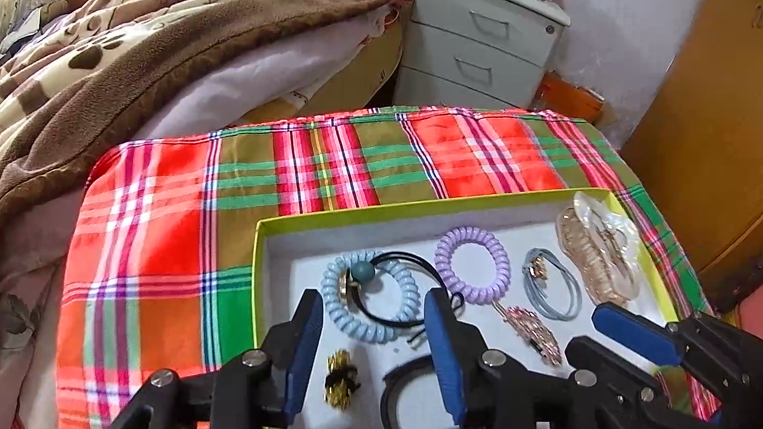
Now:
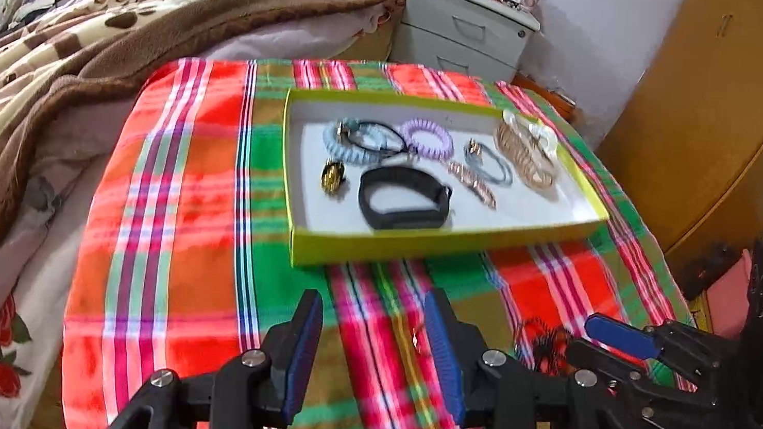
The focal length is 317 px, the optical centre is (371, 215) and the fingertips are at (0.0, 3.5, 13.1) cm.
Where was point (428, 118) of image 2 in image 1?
[474, 224]
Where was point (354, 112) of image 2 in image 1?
[367, 236]
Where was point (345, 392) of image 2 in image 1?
out of view
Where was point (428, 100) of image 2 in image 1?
[474, 193]
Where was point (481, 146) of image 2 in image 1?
[544, 255]
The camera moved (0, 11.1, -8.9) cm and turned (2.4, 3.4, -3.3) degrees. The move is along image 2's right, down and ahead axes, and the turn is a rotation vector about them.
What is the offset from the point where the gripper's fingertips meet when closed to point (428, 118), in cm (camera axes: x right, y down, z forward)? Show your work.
Same point in image 1: (474, 224)
Lens distortion: small
Corrected for the turn = (474, 224) rotated by (-2.4, -3.4, 3.3) degrees = (453, 242)
Parallax in y = 242 - 118 = 124 px
Pixels from centre = 242 - 215 = 27 px
Depth = (focal length * move down - pixels from centre * move ahead) / parallax = (317 * 11.1 - 27 * (-8.9)) / 124 = (3518.7 - (-240.3)) / 124 = 3759 / 124 = 30.3 cm
Right of the camera ≈ 5.7 cm
Down from the camera ≈ -9.7 cm
From the fingertips = (right, down, depth) - fingertips = (5.7, -9.7, 30.3) - (0.0, 3.5, 13.1) = (5.7, -13.2, 17.2) cm
Is that point where the fingertips would close? no
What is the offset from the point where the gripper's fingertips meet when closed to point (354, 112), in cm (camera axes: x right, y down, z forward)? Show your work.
Same point in image 1: (367, 236)
Lens distortion: small
Corrected for the turn = (367, 236) rotated by (-2.4, -3.4, 3.3) degrees = (347, 249)
Parallax in y = 249 - 112 = 137 px
Pixels from centre = 249 - 215 = 34 px
Depth = (focal length * move down - pixels from centre * move ahead) / parallax = (317 * 11.1 - 34 * (-8.9)) / 137 = (3518.7 - (-302.6)) / 137 = 3821.3 / 137 = 27.9 cm
Right of the camera ≈ -1.6 cm
Down from the camera ≈ -9.4 cm
From the fingertips = (right, down, depth) - fingertips = (-1.6, -9.4, 27.9) - (0.0, 3.5, 13.1) = (-1.6, -12.9, 14.8) cm
Is that point where the fingertips would close? no
